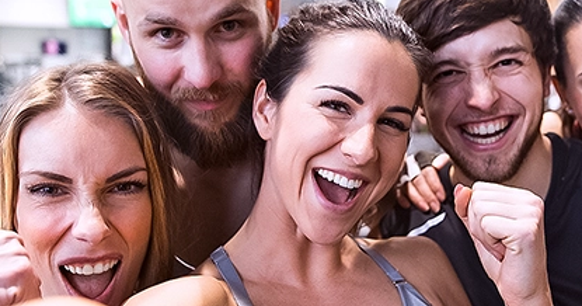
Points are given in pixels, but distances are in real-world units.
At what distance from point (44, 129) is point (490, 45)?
117 centimetres

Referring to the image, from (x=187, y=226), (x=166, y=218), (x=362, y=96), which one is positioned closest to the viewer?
(x=362, y=96)

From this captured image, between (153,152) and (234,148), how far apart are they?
414 mm

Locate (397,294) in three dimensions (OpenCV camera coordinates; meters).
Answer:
(0.26, 0.35, 1.56)

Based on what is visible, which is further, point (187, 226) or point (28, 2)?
point (28, 2)

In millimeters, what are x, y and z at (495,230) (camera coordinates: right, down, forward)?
(405, 154, 1230)

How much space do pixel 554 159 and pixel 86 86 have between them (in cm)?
133

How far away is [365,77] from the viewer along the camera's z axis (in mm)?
1374

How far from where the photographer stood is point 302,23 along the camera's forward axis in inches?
61.3

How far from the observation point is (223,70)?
1.89m

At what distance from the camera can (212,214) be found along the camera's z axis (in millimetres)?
2139

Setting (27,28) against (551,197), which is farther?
(27,28)

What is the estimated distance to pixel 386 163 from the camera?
142cm

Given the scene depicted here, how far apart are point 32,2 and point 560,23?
939cm

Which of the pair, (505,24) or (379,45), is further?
(505,24)

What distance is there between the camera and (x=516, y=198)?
125 cm

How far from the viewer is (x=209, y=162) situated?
2.03m

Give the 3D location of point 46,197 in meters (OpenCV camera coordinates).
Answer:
(-0.55, 0.10, 1.51)

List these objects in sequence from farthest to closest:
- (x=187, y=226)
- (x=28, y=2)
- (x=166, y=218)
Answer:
1. (x=28, y=2)
2. (x=187, y=226)
3. (x=166, y=218)

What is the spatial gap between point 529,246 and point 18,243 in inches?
37.5

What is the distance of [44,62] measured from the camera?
31.7ft

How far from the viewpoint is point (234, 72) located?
6.19 feet

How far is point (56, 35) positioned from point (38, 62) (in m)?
0.98
